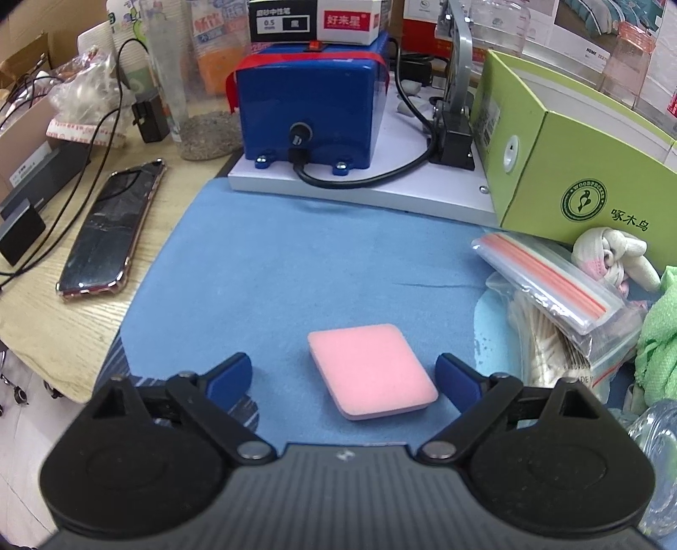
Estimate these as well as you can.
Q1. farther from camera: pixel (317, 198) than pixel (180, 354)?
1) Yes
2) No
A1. 1)

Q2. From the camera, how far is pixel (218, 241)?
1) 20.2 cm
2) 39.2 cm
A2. 1)

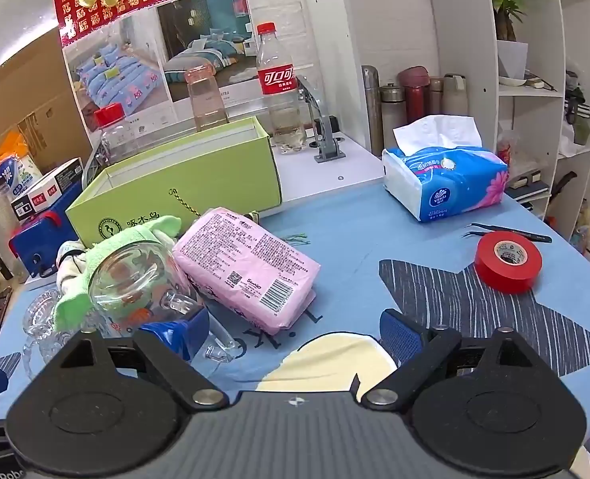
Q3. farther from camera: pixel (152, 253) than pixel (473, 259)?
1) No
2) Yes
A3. 1)

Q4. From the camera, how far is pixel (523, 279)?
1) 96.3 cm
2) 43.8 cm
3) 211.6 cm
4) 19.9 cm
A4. 4)

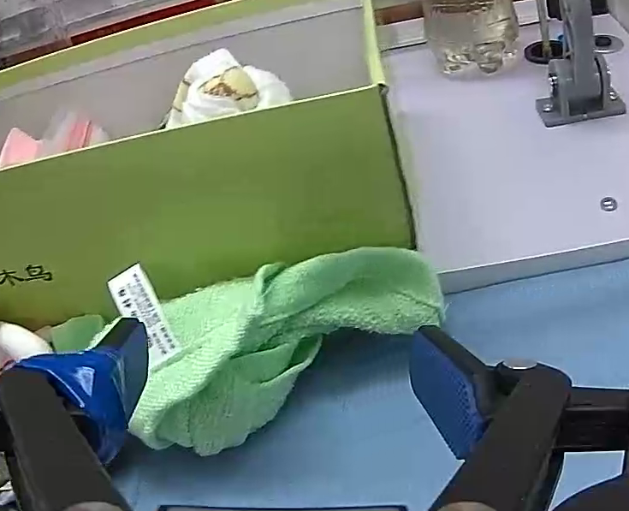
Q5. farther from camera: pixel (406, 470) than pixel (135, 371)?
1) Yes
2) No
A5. 1)

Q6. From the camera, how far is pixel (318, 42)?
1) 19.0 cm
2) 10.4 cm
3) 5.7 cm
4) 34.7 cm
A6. 4)

